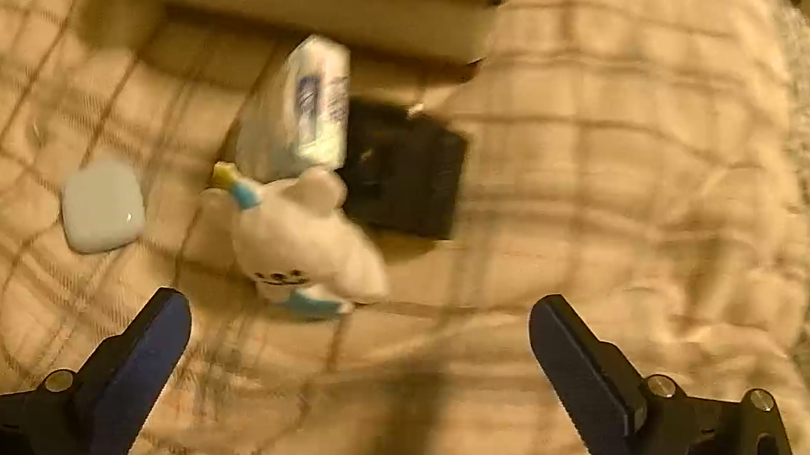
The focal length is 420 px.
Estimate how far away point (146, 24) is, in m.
0.250
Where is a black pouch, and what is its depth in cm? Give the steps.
Location: (406, 169)
Endpoints: (389, 232), (411, 110)
Size in pixels = sqrt((411 - 389)^2 + (232 - 110)^2) = 124 px
Physical size ≈ 4.9 cm
Depth = focal length * physical size / size in pixels = 420 * 4.9 / 124 = 16.6 cm
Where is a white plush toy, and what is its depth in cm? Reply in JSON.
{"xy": [305, 241], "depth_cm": 13.7}
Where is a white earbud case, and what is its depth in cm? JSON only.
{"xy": [103, 205], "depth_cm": 19.5}
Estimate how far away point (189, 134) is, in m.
0.225
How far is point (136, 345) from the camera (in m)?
0.075
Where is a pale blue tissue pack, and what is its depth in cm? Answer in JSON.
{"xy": [310, 112], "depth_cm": 14.5}
